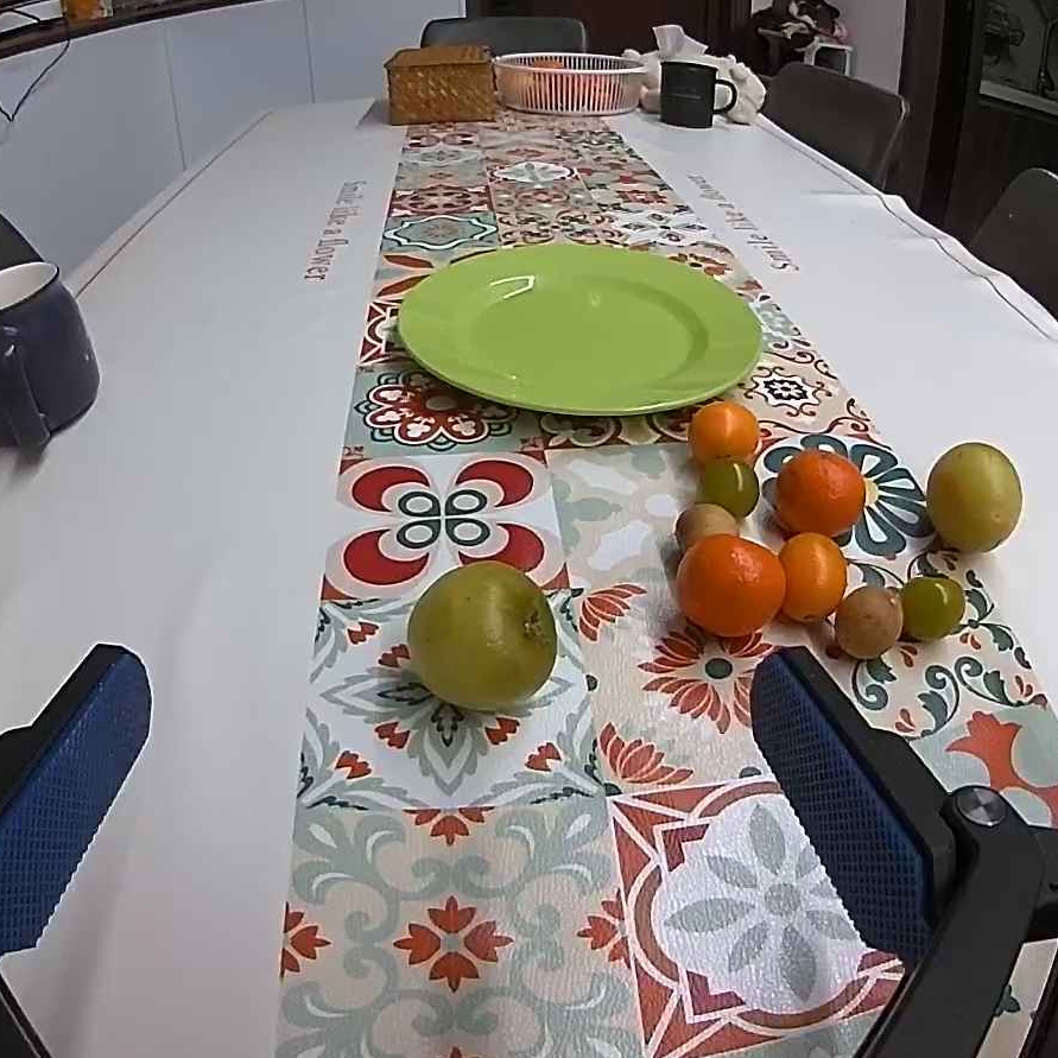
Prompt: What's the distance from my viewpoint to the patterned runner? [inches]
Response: 7.1 in

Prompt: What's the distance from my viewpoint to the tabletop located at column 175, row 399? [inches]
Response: 16.4 in

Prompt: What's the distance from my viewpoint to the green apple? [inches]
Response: 8.6 in

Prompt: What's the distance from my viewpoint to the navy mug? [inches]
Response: 13.9 in

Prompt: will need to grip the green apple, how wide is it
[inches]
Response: 1.9 in

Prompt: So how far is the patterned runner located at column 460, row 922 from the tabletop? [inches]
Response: 13.2 in

